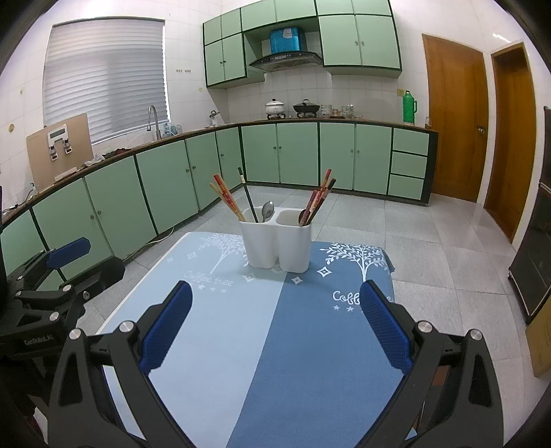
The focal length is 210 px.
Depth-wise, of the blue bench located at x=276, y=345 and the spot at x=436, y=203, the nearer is the blue bench located at x=276, y=345.
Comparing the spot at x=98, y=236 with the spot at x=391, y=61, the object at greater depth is the spot at x=391, y=61.
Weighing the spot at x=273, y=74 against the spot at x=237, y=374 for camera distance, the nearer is the spot at x=237, y=374.
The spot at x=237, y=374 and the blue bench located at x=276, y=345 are 0.08 meters apart.
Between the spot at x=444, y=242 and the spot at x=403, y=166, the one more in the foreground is the spot at x=444, y=242.
